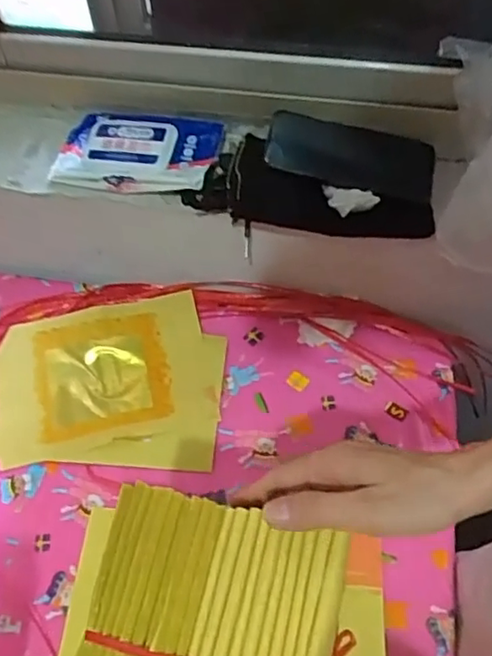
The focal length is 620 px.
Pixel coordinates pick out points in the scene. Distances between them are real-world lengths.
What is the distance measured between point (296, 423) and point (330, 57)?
35.9 centimetres

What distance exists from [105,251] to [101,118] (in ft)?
0.475

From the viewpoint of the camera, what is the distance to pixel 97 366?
67.2 centimetres

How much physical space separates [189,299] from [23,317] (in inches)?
7.55

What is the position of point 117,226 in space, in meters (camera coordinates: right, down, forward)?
(-0.140, -0.111, 0.677)

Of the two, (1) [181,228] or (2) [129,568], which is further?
(1) [181,228]

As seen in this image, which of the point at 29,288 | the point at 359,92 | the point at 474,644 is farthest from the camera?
the point at 29,288

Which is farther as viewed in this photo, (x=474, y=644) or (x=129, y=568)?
(x=474, y=644)

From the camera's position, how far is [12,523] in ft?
1.949

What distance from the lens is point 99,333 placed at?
685mm

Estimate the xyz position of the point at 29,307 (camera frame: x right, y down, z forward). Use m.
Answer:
(-0.248, -0.024, 0.713)

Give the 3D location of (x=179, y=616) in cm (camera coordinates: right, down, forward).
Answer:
(-3.7, 16.1, 34.5)

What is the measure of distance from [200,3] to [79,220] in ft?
1.403

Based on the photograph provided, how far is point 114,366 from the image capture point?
2.200 ft

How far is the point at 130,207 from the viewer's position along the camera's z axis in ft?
2.131

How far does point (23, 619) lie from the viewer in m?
0.548

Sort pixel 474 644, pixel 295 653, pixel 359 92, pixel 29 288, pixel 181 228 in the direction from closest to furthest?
pixel 295 653 < pixel 474 644 < pixel 359 92 < pixel 181 228 < pixel 29 288

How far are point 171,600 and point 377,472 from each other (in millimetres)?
137

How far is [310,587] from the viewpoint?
34.5 cm

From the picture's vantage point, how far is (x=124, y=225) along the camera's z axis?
674 millimetres

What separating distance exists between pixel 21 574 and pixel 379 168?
0.539m

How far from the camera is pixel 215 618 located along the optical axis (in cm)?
34.4

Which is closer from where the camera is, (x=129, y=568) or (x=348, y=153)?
(x=129, y=568)
